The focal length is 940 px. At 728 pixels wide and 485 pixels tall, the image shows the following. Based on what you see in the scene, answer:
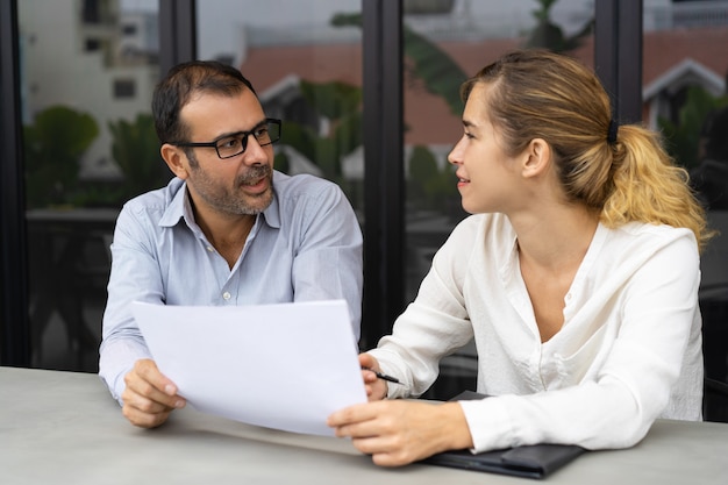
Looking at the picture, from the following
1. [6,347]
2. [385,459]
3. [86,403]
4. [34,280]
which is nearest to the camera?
[385,459]

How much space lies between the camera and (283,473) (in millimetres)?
1430

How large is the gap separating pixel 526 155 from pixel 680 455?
693 millimetres

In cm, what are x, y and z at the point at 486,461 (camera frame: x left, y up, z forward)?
(-19, -33, 142)

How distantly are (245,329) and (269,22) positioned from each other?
395 cm

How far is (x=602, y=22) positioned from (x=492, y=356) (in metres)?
1.36

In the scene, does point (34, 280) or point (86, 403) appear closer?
point (86, 403)

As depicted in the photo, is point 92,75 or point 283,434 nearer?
point 283,434

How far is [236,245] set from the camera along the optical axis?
254 cm

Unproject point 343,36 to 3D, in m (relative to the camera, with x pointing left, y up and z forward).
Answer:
(0.11, 1.11, 5.06)

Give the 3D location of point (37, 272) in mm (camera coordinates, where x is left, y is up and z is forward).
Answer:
(1715, -159, 4918)

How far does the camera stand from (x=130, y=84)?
5043 mm

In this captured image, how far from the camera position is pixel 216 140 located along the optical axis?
2.40 meters

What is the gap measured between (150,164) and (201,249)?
2.59m

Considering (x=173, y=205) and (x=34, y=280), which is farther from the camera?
(x=34, y=280)

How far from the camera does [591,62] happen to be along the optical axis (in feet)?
14.5

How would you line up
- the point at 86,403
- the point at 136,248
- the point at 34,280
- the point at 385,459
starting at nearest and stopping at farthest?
1. the point at 385,459
2. the point at 86,403
3. the point at 136,248
4. the point at 34,280

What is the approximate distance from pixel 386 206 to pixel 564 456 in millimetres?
2070

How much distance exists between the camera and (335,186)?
2545 millimetres

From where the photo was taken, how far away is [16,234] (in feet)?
12.5

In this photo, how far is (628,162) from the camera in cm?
194

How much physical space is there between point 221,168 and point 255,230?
0.19 metres

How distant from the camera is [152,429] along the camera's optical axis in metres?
1.70
